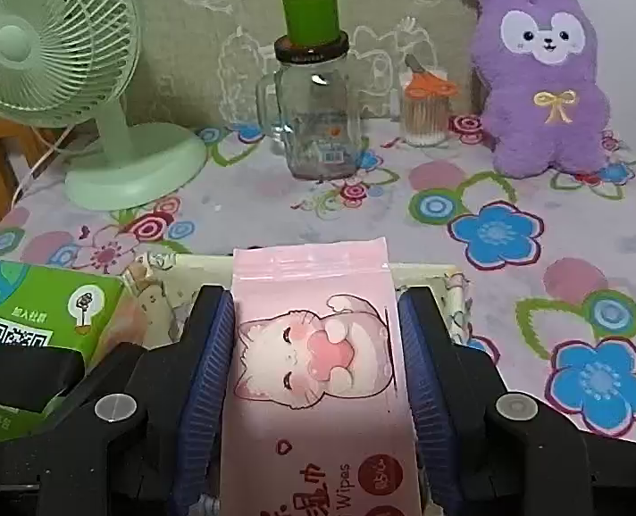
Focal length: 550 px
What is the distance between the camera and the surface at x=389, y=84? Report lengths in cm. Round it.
63 cm.
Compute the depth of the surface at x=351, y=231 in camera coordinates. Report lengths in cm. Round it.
49 cm.
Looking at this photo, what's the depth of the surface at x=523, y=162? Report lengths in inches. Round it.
20 in.
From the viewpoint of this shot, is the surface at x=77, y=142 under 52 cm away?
No.
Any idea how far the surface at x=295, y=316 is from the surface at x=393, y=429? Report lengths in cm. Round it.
3 cm.
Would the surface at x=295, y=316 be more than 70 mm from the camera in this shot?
Yes.
